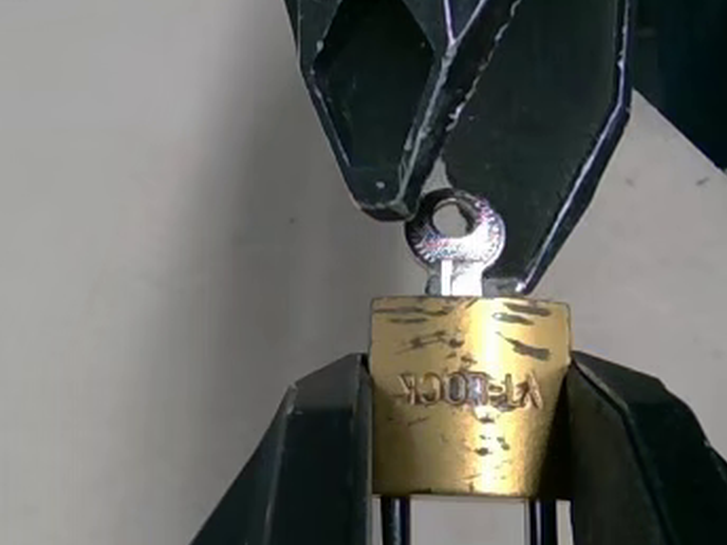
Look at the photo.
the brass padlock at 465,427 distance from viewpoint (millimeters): 86
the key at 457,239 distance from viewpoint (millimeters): 99
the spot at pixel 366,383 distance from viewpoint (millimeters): 89
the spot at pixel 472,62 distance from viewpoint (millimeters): 81
